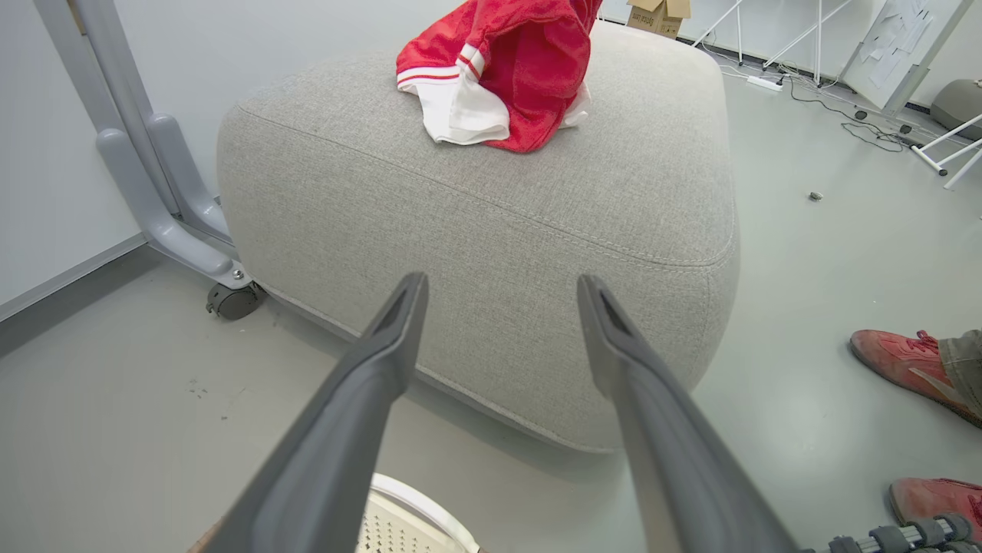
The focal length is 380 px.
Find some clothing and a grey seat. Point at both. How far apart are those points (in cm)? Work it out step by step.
Clothing: pixel (506, 73), depth ~ 30.7 cm
Grey seat: pixel (499, 214), depth ~ 29.6 cm
Offset in the image plane ~ 11.9 cm
Depth offset = 30.7 - 29.6 = 1.1 cm
Straight-line distance = sqrt(offset in the image plane**2 + depth offset**2) = sqrt(11.9**2 + 1.1**2) = 12.0 cm
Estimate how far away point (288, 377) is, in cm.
49.9
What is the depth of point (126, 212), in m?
0.53
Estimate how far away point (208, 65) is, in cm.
55.3
